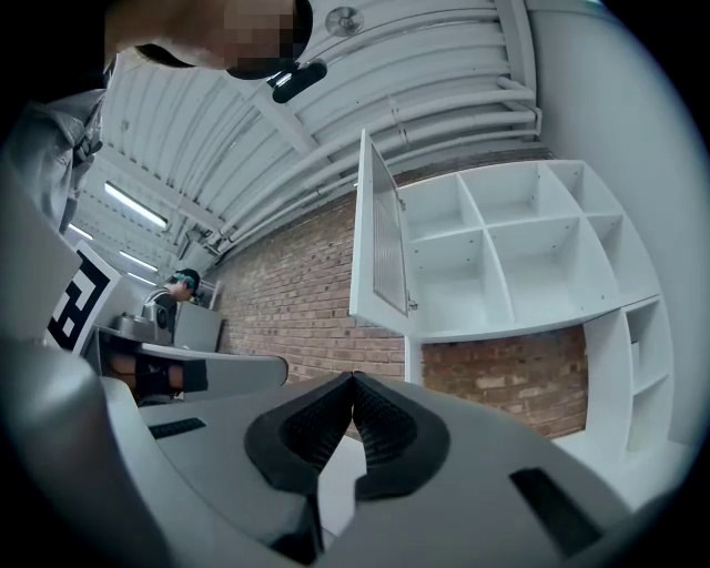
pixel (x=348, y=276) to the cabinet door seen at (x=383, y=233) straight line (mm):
687
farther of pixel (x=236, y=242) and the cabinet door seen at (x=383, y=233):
pixel (x=236, y=242)
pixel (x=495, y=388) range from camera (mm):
497
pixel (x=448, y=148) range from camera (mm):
946
